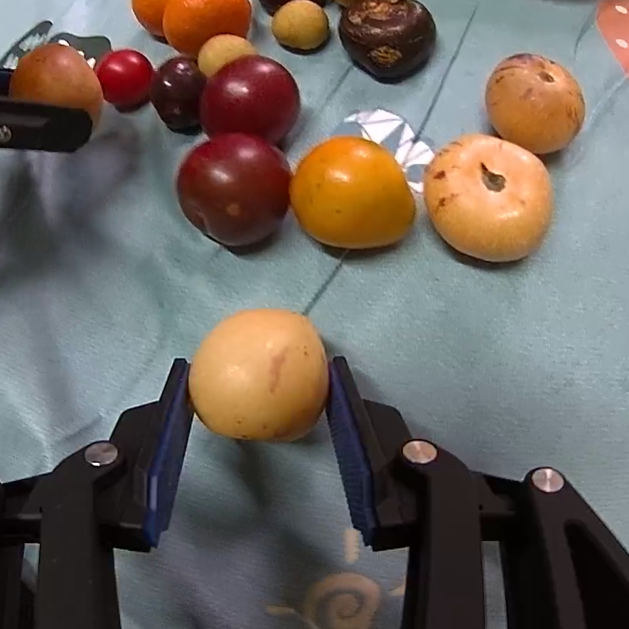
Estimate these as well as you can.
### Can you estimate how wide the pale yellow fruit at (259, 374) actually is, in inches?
1.4in

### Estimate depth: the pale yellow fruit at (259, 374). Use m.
It's roughly 0.097m from the lens.

